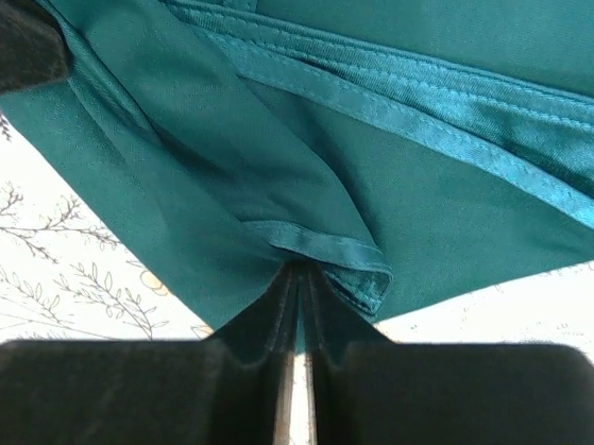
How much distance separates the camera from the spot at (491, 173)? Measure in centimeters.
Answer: 12.9
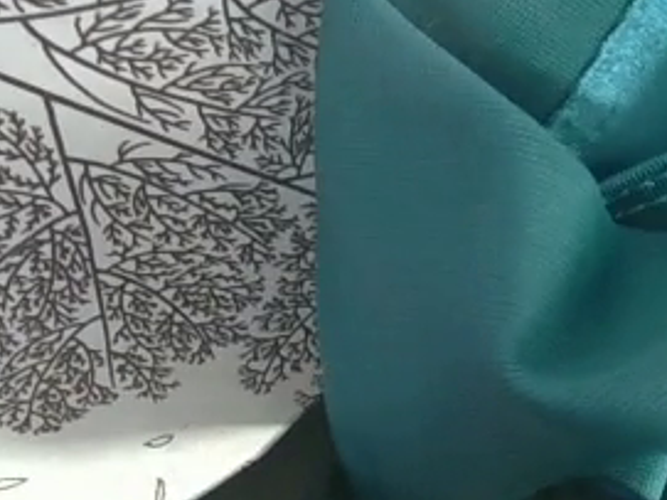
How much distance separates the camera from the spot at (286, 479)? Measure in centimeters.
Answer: 10.4
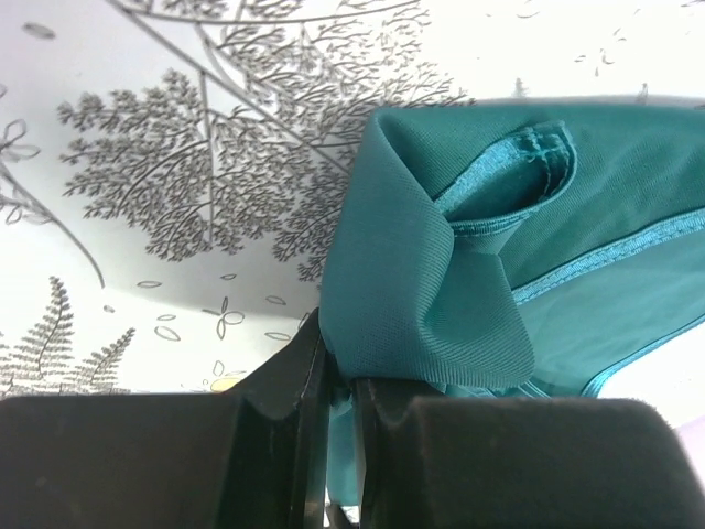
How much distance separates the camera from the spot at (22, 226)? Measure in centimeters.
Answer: 9.6
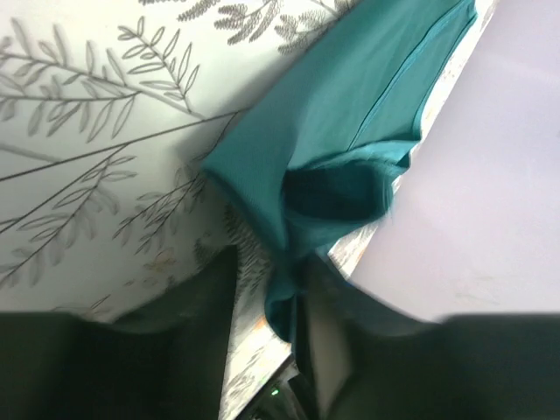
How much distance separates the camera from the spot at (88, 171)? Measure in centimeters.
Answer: 8.0
